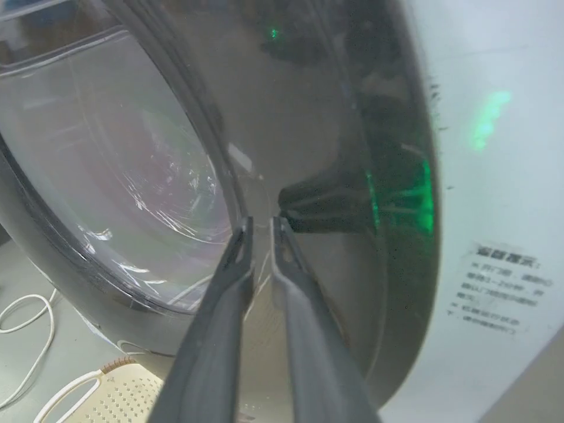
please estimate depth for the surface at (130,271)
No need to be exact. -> approximately 32 centimetres
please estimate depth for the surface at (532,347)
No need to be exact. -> approximately 15 centimetres
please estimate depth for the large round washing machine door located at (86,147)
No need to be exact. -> approximately 27 centimetres
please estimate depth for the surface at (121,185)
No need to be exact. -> approximately 28 centimetres
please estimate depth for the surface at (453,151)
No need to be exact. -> approximately 11 centimetres
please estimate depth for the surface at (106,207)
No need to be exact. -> approximately 30 centimetres
